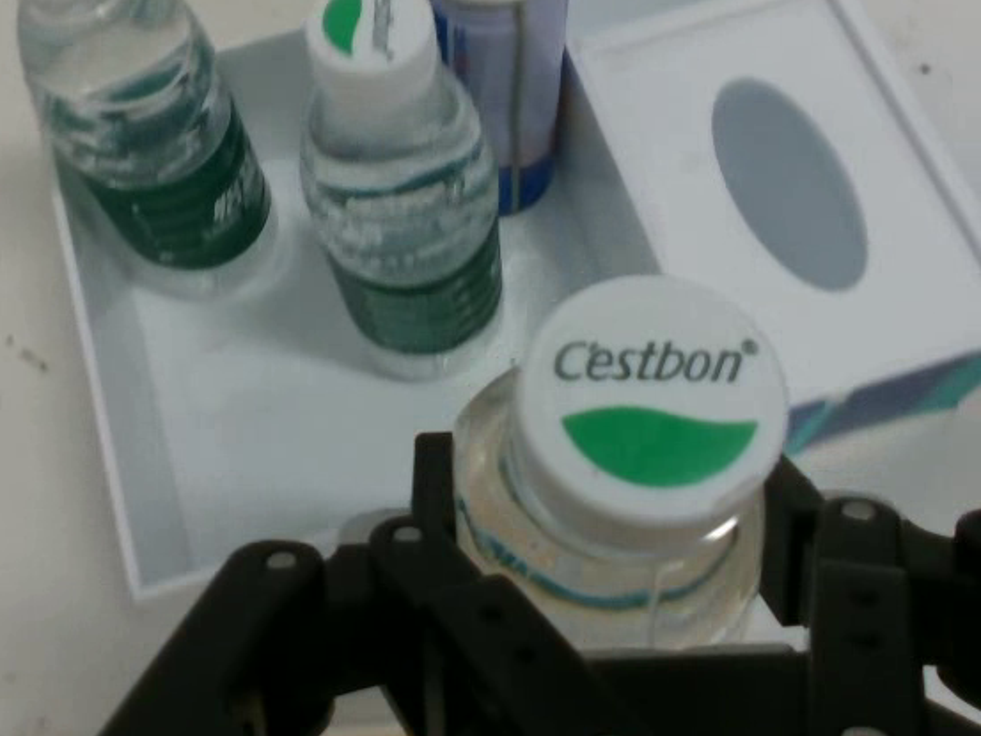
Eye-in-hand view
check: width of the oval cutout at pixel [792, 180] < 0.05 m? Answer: yes
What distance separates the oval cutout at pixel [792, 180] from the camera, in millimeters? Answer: 367 mm
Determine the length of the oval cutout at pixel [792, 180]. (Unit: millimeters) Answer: 83 mm
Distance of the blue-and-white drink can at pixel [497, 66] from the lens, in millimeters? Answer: 357 mm
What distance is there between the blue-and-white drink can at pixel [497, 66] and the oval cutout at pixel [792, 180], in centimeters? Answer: 10.8 cm
